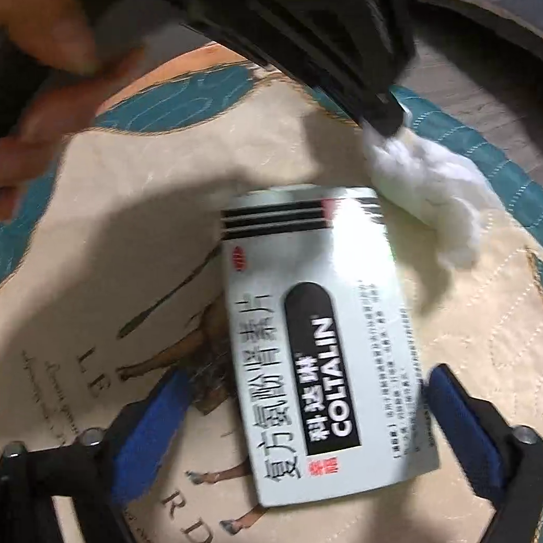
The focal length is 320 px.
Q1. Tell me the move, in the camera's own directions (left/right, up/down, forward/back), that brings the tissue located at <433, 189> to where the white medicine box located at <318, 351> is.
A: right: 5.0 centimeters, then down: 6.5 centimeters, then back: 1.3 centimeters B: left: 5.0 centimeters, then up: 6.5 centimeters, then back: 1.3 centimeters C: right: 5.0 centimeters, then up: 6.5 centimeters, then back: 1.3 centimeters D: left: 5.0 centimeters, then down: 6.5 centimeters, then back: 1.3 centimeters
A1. D

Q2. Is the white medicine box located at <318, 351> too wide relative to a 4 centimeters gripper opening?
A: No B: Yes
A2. B

